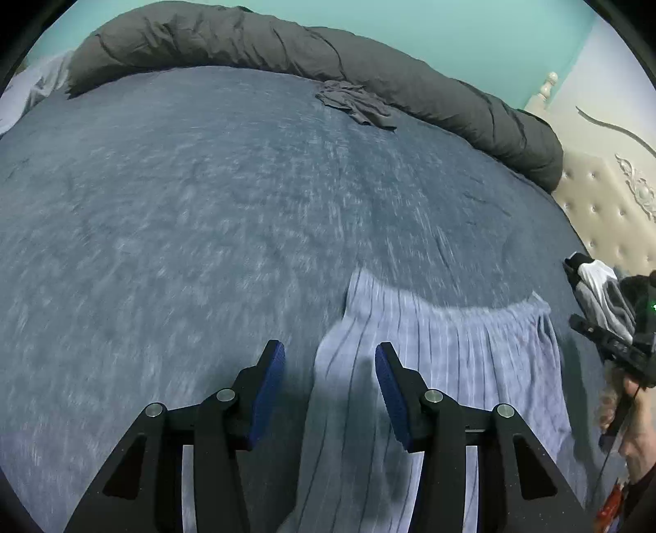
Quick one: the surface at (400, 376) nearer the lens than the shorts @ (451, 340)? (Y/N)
Y
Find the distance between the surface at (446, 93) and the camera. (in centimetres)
51.9 centimetres
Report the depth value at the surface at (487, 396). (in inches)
6.7 inches
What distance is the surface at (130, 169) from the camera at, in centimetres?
18.1 centimetres
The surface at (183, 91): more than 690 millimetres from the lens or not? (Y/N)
N
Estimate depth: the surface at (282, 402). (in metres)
0.133 metres
